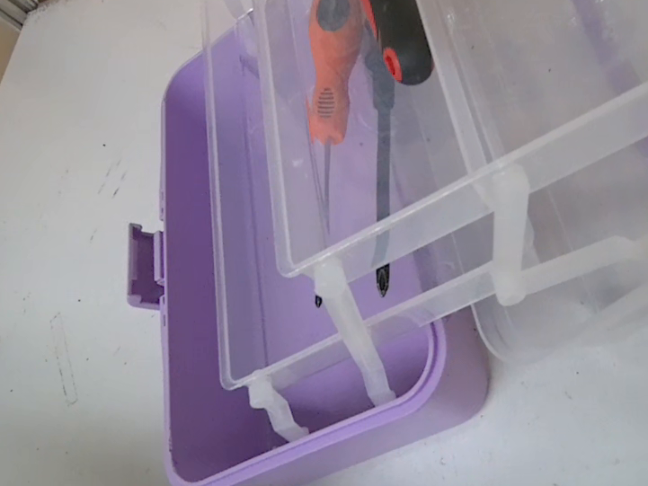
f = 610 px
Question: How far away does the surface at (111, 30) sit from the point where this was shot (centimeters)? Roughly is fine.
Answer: Looks like 69 cm.

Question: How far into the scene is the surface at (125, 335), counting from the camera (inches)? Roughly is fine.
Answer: I'd say 19 in.

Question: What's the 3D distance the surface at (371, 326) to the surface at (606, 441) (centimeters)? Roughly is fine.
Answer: Close to 12 cm.

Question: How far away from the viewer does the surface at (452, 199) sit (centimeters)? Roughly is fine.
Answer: Approximately 16 cm.

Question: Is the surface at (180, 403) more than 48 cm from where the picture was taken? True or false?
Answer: False

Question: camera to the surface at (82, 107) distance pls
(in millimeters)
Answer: Approximately 662 mm.

